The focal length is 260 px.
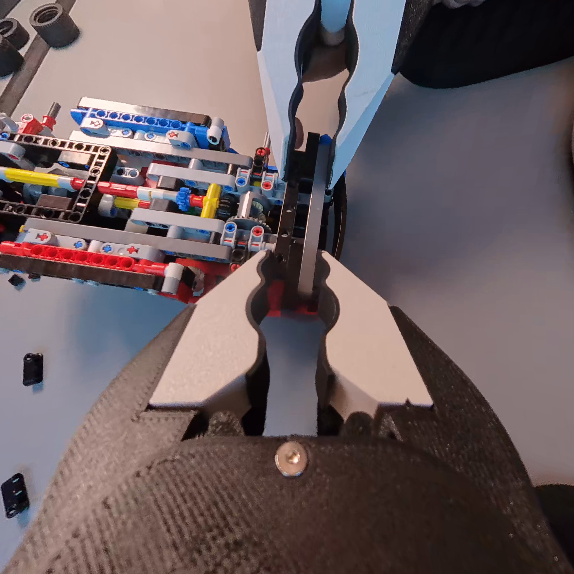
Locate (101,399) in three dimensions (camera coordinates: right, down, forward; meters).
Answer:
(-0.045, 0.027, 0.066)

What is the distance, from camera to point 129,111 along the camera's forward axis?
0.556 ft

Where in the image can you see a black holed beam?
(287, 216)

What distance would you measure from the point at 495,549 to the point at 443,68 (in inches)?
12.52

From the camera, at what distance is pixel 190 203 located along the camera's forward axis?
6.25 inches

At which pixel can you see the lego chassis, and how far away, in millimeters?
(122, 195), 162 millimeters

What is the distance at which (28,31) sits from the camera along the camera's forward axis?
340mm

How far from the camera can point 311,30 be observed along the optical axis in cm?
13.7

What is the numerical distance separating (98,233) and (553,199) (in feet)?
1.036

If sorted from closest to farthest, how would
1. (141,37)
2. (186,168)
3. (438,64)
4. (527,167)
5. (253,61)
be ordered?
(186,168), (527,167), (438,64), (253,61), (141,37)

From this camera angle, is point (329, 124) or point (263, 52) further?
point (329, 124)

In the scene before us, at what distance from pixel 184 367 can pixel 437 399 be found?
0.066 m

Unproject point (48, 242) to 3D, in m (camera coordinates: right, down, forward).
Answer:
(-0.128, -0.024, 0.145)

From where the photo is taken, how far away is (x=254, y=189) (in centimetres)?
16.5

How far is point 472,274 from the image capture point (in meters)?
0.188

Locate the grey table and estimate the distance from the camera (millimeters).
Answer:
(149, 49), 302 millimeters

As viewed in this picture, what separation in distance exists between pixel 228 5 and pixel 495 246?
40.2 centimetres

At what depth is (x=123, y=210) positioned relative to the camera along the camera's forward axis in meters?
0.170

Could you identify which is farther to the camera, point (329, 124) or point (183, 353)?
point (329, 124)

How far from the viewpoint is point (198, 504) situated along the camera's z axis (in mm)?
46

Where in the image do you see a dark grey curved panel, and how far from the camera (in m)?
(310, 229), 0.148 m
